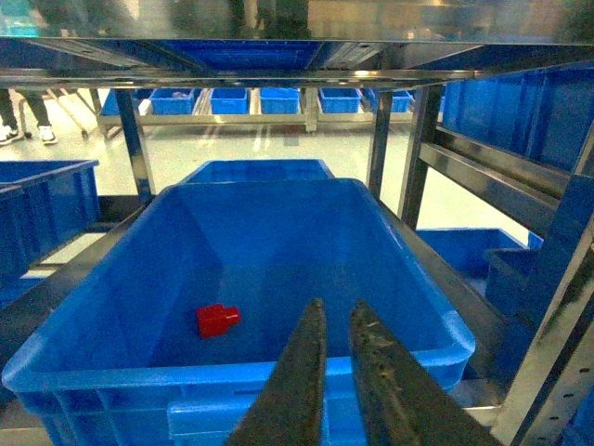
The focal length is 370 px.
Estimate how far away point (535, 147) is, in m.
0.630
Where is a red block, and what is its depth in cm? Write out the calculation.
Location: (218, 321)
Opposite edges: (198, 324), (239, 315)
Size in pixels = √((239 - 198)² + (324 - 315)²) = 42 px
Actual size ≈ 5.9 cm
Depth = focal length · actual size / size in pixels = 370 · 5.9 / 42 = 52.0 cm
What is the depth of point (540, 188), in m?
0.593
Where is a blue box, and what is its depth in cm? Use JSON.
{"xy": [103, 308], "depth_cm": 35.9}
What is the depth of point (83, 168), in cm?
99.1
